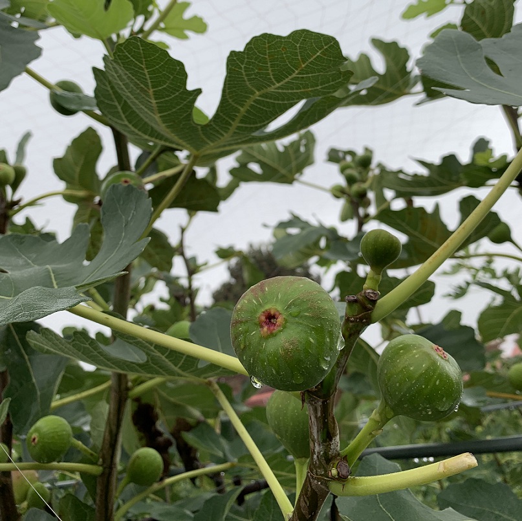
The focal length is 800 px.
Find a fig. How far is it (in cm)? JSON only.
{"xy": [286, 332], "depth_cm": 31.1}
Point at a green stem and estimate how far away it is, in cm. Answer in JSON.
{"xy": [161, 338], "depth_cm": 37.5}
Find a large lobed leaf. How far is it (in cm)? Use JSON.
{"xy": [244, 96], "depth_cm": 48.0}
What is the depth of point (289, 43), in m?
0.423
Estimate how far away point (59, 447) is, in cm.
45.2
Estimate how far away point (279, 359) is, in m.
0.308
